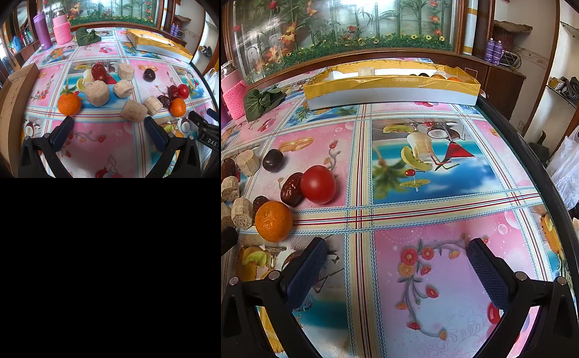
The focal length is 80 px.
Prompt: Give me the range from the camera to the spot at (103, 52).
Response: I'd estimate 223 mm.

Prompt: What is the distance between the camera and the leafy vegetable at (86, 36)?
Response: Looks like 258 mm.

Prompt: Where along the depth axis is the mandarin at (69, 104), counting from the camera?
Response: Roughly 97 mm.

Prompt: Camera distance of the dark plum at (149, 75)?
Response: Around 145 mm.

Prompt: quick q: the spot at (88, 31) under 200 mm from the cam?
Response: Nope.

